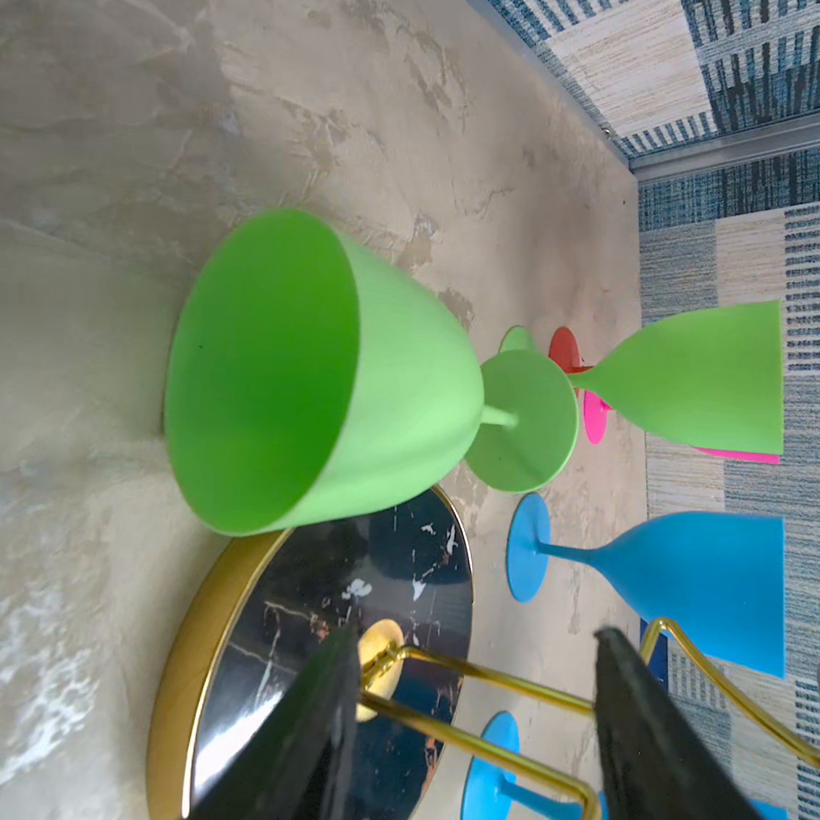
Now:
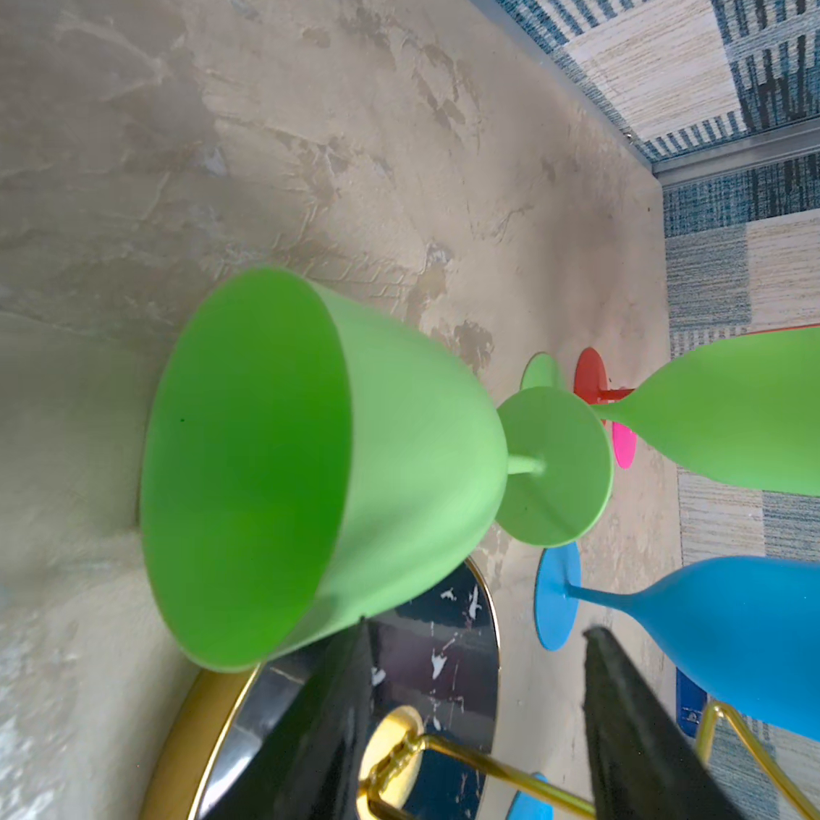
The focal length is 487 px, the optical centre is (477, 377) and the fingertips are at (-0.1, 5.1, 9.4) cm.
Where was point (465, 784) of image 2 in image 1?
[439, 700]
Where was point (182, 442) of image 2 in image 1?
[202, 363]
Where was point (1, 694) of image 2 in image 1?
[49, 560]
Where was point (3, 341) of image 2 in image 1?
[54, 262]
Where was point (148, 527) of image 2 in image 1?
[172, 432]
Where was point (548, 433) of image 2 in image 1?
[522, 391]
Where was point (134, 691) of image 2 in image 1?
[157, 576]
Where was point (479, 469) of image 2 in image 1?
[458, 394]
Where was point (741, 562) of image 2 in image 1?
[695, 516]
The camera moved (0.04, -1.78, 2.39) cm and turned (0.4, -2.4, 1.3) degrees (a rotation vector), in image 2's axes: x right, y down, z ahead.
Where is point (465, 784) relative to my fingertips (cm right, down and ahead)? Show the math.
In image 1: (439, 700)
Lens distortion: small
Without the rotation = (439, 700) rotated by (-0.4, 2.4, -1.3) degrees = (467, 705)
Shift in y = 705 - 784 = -79 px
Pixels from centre = 705 - 377 = 328 px
Depth = (focal length * move down - pixels from centre * move ahead) / shift = (487 * (-1.78) - 328 * 2.39) / (-79) = (-866.86 - 783.92) / (-79) = -1650.78 / (-79) = 20.9 cm
Right of the camera ~ -0.5 cm
Down from the camera ~ 16.4 cm
From the fingertips = (right, down, depth) - fingertips = (-0.5, 16.4, 20.9) - (-0.1, 5.1, 9.4) = (-0.4, 11.3, 11.5) cm
Between the fingers? no
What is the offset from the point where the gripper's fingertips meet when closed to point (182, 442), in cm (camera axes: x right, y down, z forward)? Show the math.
In image 1: (202, 363)
Lens distortion: small
Without the rotation = (202, 363) rotated by (-0.4, 2.4, -1.3) degrees = (228, 373)
Shift in y = 373 - 442 = -69 px
Pixels from centre = 373 - 377 = -4 px
Depth = (focal length * move down - pixels from centre * move ahead) / shift = (487 * (-1.78) - (-4) * 2.39) / (-69) = (-866.86 - (-9.56)) / (-69) = -857.3 / (-69) = 12.4 cm
Right of the camera = (x - centre x) * depth / focal length = (182 - 477) * 12.4 / 487 = -7.5 cm
Down from the camera = (y - centre y) * depth / focal length = (442 - 377) * 12.4 / 487 = 1.7 cm
From the fingertips = (right, down, depth) - fingertips = (-7.5, 1.7, 12.4) - (-0.1, 5.1, 9.4) = (-7.4, -3.4, 3.0) cm
Between the fingers? no
